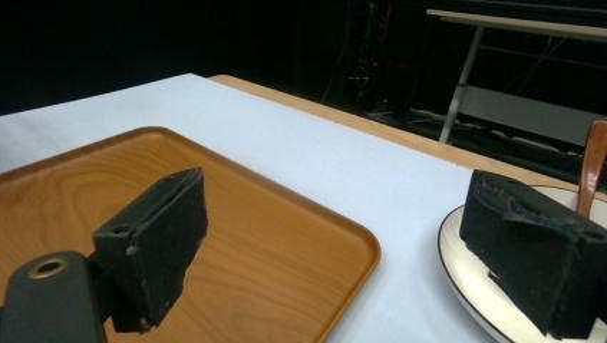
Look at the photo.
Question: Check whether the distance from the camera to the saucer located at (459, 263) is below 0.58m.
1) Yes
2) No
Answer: 1

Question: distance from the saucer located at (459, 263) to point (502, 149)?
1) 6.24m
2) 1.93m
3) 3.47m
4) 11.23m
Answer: 2

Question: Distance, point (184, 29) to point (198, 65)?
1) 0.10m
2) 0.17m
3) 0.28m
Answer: 2

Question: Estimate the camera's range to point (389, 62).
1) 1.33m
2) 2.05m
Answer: 2

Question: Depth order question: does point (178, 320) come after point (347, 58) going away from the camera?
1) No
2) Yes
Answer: 1

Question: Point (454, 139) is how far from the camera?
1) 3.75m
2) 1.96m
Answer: 2

